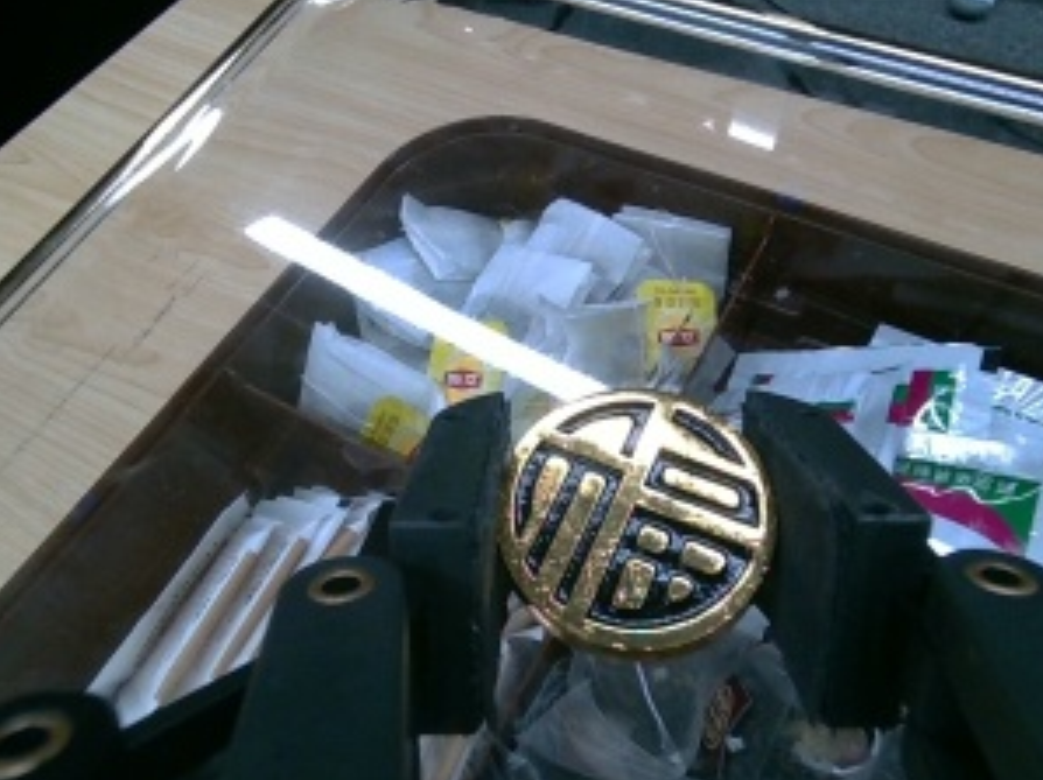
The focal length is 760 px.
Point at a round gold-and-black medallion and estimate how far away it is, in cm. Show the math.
Pixel: (638, 519)
Endpoints: (617, 653), (659, 398)
Apparent span = √((659 - 617)² + (653 - 398)²) = 258 px
Actual span ≈ 3.1 cm
Depth = focal length × actual span / apparent span = 760 × 3.1 / 258 = 9.1 cm
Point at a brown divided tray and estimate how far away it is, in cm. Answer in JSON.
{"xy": [834, 278], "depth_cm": 24.5}
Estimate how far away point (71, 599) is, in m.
0.201
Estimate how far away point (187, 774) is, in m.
0.062
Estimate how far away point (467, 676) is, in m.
0.074
